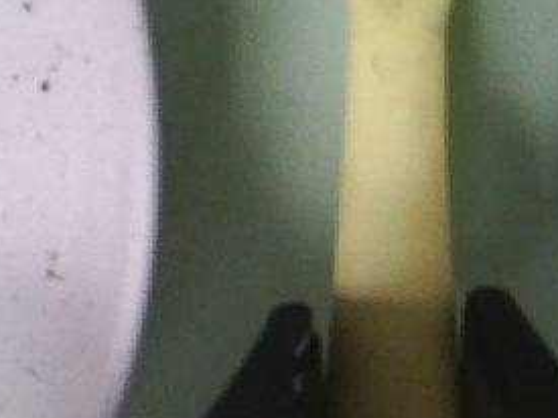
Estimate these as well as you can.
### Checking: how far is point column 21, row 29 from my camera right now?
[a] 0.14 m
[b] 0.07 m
[a] 0.14 m

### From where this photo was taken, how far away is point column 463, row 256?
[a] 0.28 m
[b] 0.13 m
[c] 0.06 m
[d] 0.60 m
[b] 0.13 m

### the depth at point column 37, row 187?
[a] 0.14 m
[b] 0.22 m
[a] 0.14 m

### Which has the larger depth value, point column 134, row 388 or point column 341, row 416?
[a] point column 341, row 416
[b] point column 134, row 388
[b] point column 134, row 388

